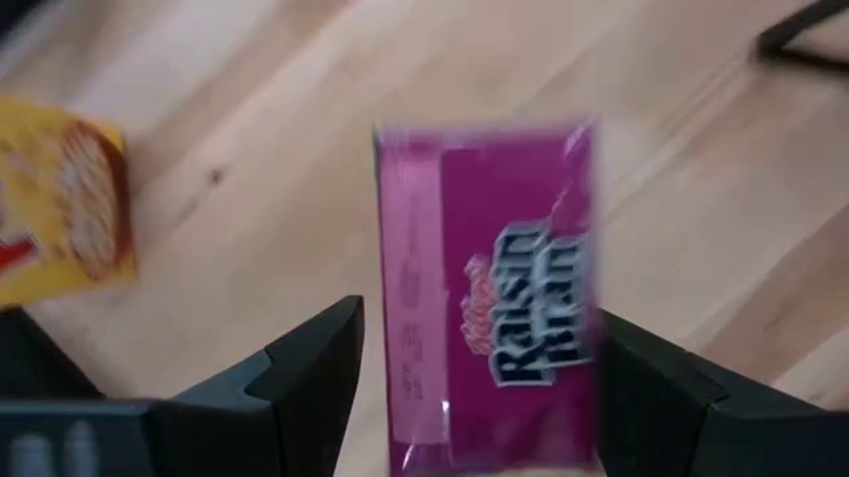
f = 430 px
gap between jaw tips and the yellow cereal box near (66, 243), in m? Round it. 0.16
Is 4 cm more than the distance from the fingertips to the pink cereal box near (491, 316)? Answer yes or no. yes
